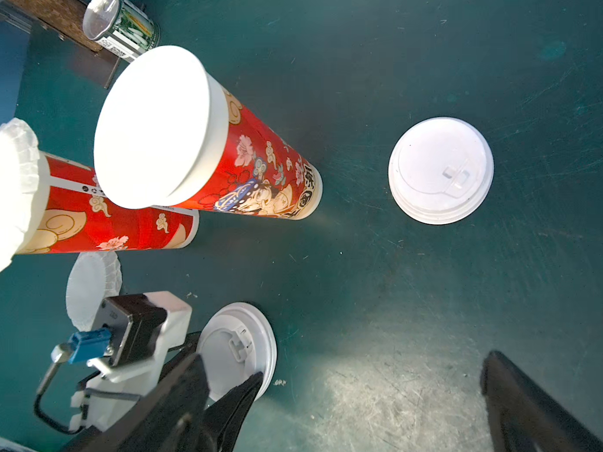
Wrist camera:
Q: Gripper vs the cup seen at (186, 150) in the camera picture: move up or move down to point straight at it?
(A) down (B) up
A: B
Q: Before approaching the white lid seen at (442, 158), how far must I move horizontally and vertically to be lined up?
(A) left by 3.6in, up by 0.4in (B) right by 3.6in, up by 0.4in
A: B
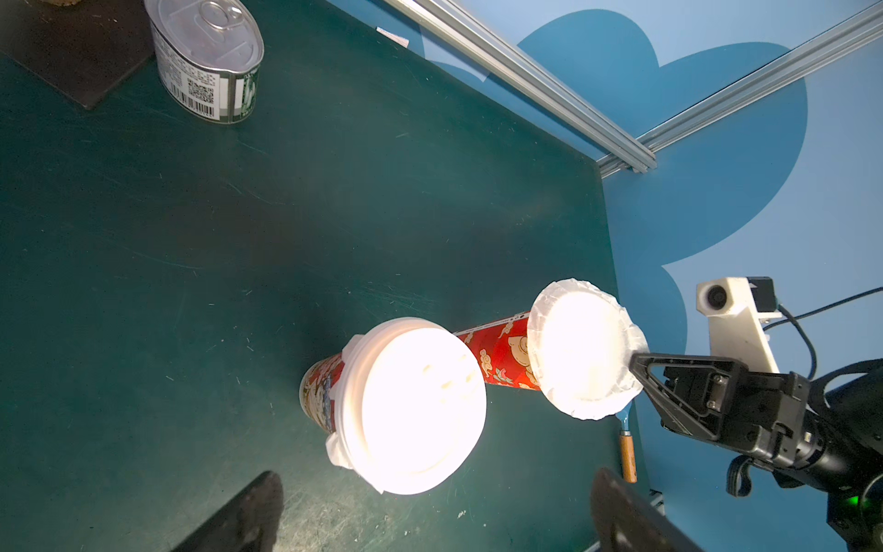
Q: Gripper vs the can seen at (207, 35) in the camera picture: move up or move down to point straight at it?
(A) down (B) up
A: B
